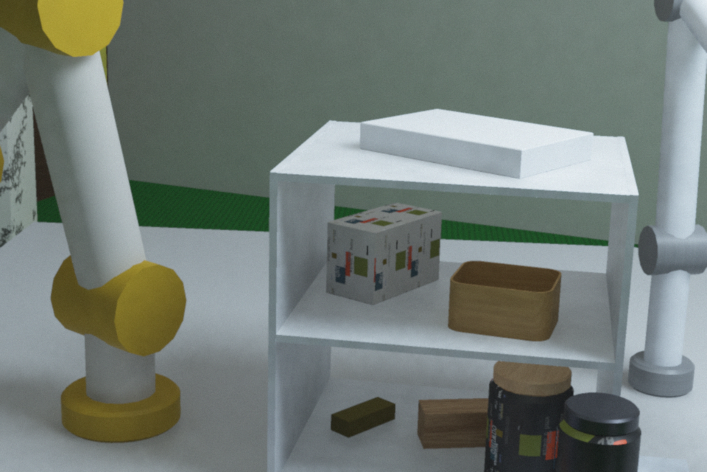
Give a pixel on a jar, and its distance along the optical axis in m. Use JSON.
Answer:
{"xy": [525, 416], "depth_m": 1.145}

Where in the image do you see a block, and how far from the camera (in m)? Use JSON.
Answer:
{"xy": [452, 422], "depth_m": 1.269}

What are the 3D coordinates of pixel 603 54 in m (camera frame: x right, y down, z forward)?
(0.904, -0.654, 4.373)

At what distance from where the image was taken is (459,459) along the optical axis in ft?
4.10

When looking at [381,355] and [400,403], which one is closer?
[400,403]

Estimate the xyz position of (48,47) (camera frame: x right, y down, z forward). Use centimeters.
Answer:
(-28.5, -17.6, 113.0)

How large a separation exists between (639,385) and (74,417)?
0.66 meters

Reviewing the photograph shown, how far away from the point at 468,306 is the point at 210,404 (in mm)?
384

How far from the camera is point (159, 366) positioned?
4.923 ft

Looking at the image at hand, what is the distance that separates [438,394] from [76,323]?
426mm

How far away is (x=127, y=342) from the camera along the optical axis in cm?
125.7

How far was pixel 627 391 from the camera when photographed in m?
1.46

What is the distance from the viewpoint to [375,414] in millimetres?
1319

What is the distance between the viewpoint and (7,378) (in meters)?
1.45

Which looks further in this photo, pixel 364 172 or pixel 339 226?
pixel 339 226

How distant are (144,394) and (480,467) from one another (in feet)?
1.22

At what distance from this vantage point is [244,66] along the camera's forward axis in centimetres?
495.2

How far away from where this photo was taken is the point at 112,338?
125.6 centimetres

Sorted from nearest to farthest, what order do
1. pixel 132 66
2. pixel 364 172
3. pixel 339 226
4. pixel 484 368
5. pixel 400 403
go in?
pixel 364 172
pixel 339 226
pixel 400 403
pixel 484 368
pixel 132 66
